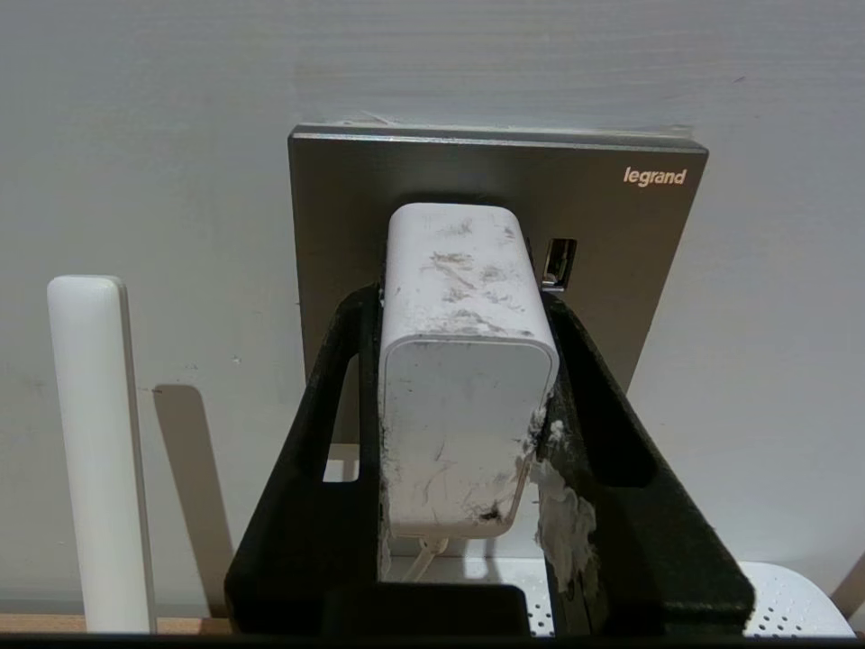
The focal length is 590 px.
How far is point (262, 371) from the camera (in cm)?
16.4
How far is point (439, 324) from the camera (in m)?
0.095
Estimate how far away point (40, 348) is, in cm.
15.9
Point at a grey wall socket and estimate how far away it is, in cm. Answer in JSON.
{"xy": [616, 261], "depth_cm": 13.8}
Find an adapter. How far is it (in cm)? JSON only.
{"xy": [466, 360], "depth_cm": 9.5}
